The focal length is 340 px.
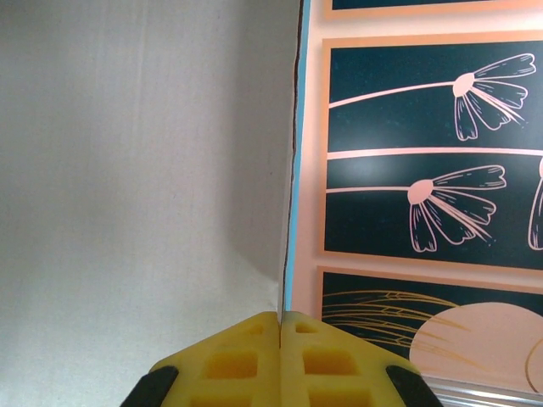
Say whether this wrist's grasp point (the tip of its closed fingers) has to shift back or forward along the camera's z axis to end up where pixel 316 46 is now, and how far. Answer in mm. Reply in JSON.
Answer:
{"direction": "forward", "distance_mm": 337}

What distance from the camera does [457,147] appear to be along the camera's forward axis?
17.51 inches

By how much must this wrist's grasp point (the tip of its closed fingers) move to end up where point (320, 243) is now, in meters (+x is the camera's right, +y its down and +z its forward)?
(0.079, 0.026, 0.463)

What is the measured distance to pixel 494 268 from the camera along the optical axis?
19.94 inches

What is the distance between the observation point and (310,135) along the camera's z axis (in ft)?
1.581

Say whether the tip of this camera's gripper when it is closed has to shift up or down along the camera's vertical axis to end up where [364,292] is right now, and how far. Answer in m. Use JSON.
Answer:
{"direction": "down", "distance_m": 0.114}

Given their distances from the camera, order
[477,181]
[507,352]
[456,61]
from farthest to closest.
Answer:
[507,352]
[477,181]
[456,61]

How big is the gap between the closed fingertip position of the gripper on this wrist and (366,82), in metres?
0.414

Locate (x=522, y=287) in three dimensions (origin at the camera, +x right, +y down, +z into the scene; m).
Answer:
(0.385, 0.124, 0.509)

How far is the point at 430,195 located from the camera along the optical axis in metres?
0.481

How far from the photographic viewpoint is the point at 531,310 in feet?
1.710

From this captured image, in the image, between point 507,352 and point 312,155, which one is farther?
point 507,352

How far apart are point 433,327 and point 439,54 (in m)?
0.439

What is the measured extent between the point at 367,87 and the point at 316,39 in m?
0.091

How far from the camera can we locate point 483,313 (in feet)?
1.785

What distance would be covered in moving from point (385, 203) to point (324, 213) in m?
0.093

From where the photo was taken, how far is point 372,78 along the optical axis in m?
0.432

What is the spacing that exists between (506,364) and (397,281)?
251mm

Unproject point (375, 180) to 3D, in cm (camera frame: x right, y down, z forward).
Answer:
(15.2, -3.9, 48.9)

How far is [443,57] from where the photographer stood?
40.5 centimetres

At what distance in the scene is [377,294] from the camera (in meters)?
0.574

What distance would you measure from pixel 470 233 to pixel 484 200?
54 mm

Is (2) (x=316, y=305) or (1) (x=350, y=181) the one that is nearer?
(1) (x=350, y=181)

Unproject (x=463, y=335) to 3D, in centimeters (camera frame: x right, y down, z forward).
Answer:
(33.1, 22.1, 57.1)

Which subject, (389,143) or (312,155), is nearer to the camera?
(389,143)

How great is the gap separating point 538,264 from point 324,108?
0.387 m

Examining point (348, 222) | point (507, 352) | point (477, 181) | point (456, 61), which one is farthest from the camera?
point (507, 352)
